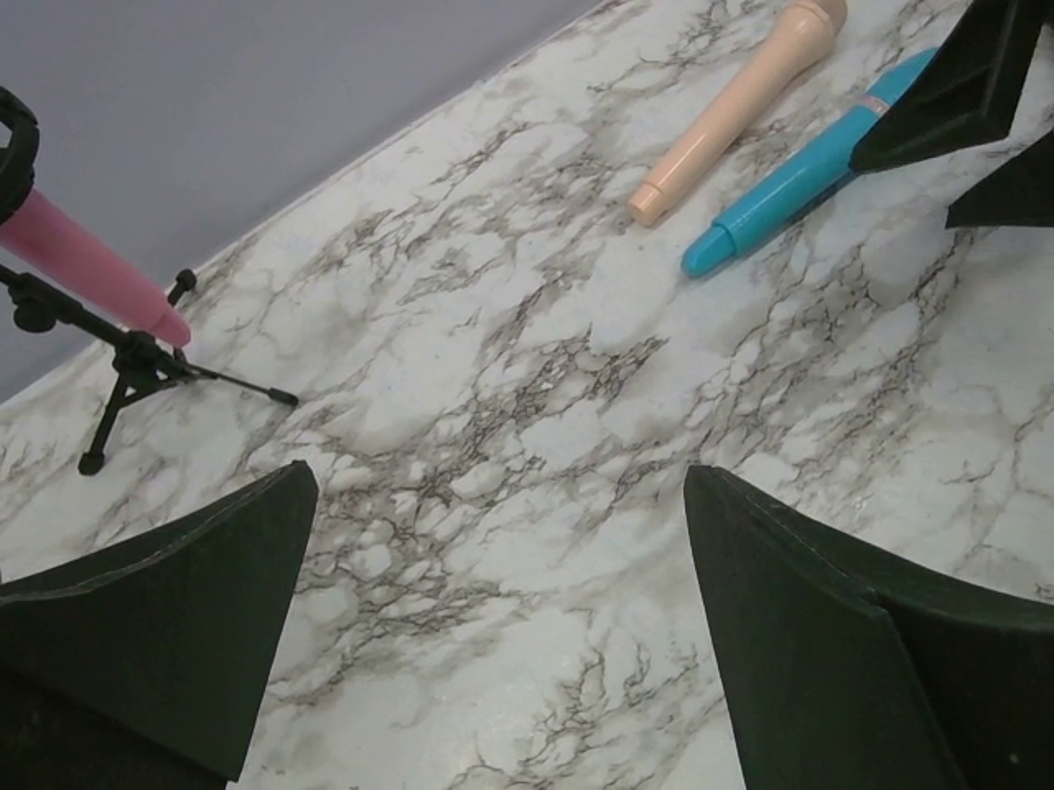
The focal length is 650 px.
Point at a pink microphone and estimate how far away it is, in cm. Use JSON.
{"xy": [38, 231], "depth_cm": 33.1}
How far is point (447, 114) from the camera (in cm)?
60.3
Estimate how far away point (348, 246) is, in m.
0.570
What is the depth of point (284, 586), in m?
0.131
